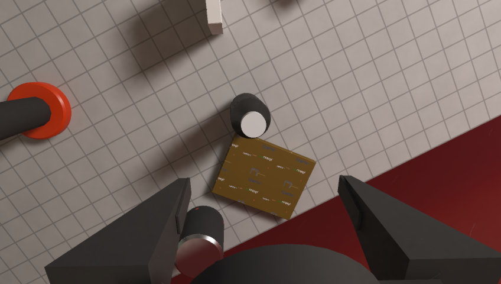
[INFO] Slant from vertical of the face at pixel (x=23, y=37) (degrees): 90
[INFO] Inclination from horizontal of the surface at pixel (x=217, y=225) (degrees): 90
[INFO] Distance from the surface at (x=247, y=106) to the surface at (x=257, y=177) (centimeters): 17.5
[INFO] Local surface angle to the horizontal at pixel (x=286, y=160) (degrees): 0
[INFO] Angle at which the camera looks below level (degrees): 77
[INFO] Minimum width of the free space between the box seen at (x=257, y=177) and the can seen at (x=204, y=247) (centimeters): 3.1
